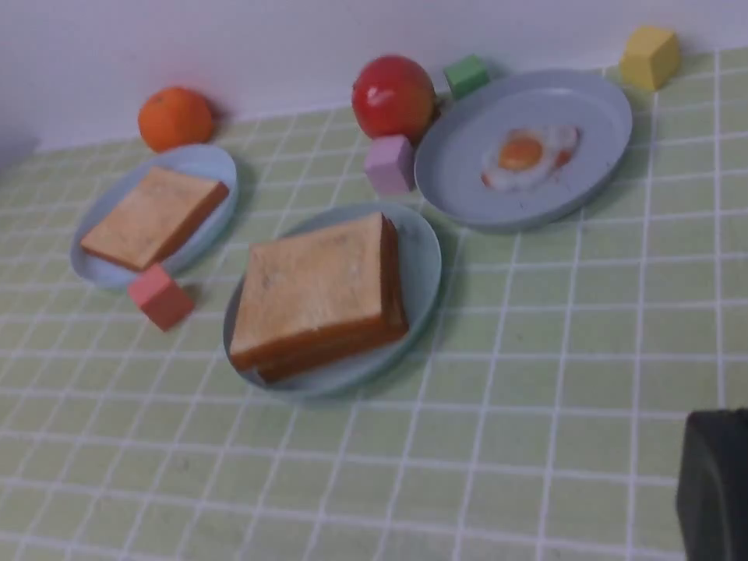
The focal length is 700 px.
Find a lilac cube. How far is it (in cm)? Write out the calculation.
Location: (392, 153)
Endpoints: (365, 165), (412, 165)
Apparent span = 412 - 365 = 47 px
Physical span ≈ 4.2 cm
Distance from the camera = focal length · physical span / apparent span = 700 · 4.2 / 47 = 62.6 cm
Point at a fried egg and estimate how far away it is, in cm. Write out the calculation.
Location: (534, 150)
Endpoints: (482, 163), (572, 154)
Apparent span = √((572 - 482)² + (163 - 154)²) = 90 px
Physical span ≈ 7.7 cm
Distance from the camera = focal length · physical span / apparent span = 700 · 7.7 / 90 = 59.9 cm
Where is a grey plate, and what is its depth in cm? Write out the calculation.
Location: (545, 98)
Endpoints: (433, 205), (623, 92)
Apparent span = √((623 - 433)² + (205 - 92)²) = 221 px
Physical span ≈ 18.4 cm
Distance from the camera = focal length · physical span / apparent span = 700 · 18.4 / 221 = 58.3 cm
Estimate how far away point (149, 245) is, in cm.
68.1
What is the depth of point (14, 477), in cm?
57.1
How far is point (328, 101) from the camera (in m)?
0.773
